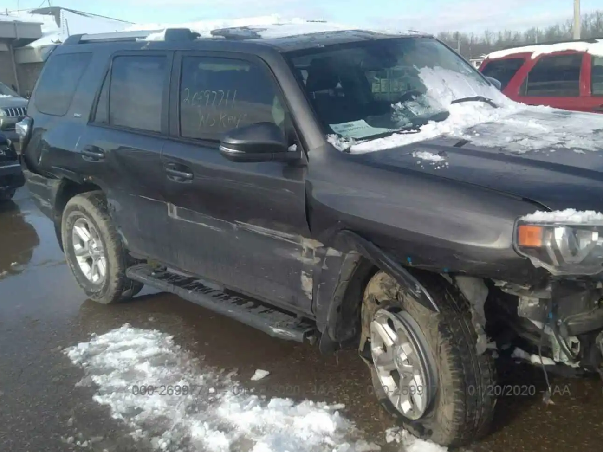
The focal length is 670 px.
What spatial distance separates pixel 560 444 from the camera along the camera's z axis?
3102 millimetres

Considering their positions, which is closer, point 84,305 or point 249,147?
point 249,147

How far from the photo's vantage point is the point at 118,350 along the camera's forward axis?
15.1ft

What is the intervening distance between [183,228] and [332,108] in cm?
135

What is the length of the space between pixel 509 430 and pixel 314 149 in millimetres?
1713

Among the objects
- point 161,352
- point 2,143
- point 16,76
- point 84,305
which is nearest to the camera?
point 161,352

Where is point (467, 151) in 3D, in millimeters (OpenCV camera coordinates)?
(801, -363, 3171)

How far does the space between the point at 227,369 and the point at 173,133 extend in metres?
1.51

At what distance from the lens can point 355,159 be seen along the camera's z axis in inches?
127

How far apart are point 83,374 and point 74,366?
16cm

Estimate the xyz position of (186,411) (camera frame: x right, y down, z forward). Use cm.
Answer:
(-62, 102, 373)

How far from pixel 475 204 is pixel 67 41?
4.18 m

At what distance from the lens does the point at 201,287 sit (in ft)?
14.8

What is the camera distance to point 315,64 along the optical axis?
3742 mm

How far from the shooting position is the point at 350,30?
4373 millimetres

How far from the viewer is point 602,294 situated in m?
2.68

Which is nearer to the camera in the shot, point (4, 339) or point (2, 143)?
point (4, 339)

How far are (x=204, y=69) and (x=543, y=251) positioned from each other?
96.1 inches

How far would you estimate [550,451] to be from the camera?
3059mm

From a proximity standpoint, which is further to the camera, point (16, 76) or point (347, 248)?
point (16, 76)

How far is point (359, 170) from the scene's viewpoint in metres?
3.16

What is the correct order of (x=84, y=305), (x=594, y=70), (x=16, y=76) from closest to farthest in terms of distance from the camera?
(x=84, y=305), (x=594, y=70), (x=16, y=76)

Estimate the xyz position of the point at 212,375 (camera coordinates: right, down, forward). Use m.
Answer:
(-0.53, 0.91, 4.11)
